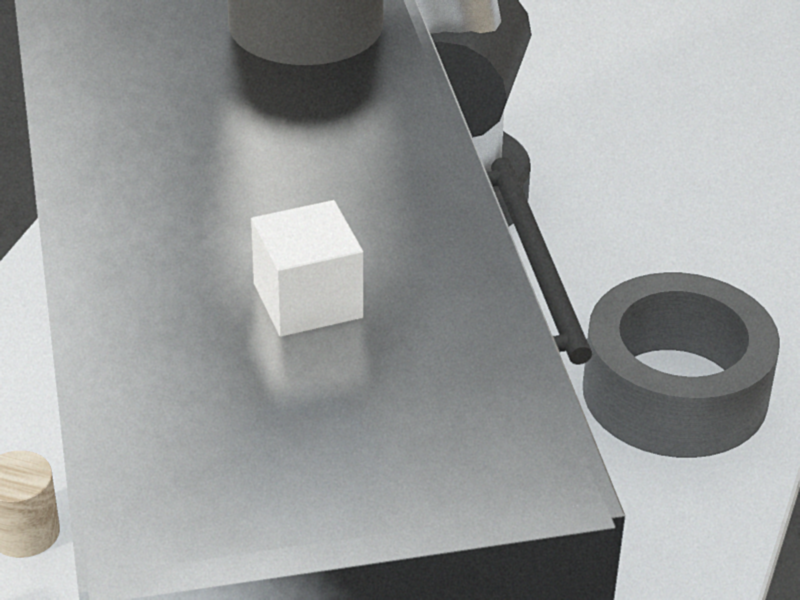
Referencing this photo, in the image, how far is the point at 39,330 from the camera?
1189 millimetres

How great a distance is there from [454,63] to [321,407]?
49.0cm

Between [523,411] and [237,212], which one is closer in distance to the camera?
[523,411]

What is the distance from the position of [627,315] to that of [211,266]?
411 millimetres

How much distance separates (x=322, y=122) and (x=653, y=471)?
1.124 ft

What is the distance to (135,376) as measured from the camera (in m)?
0.744

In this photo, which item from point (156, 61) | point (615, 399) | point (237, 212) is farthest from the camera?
point (615, 399)

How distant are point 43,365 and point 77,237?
0.371 metres

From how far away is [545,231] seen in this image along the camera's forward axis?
1272mm

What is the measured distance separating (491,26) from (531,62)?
23.9 cm

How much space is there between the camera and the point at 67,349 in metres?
0.755

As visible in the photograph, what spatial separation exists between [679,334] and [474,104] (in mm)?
191

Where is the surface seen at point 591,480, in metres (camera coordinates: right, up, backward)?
(0.070, -0.066, -0.705)

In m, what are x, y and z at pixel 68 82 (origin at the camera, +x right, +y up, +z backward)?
(-0.155, 0.102, -0.897)

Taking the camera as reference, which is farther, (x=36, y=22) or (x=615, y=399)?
(x=615, y=399)

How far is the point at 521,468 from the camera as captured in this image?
0.709m

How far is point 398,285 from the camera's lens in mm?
788

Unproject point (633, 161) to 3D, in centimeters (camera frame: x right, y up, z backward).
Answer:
(16.3, 9.7, -133.4)

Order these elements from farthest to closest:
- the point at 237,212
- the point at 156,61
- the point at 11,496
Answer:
the point at 11,496, the point at 156,61, the point at 237,212

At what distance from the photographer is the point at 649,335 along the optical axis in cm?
117.3

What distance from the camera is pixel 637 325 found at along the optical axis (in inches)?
45.70

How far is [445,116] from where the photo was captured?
0.881 m

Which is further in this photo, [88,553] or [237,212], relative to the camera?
[237,212]
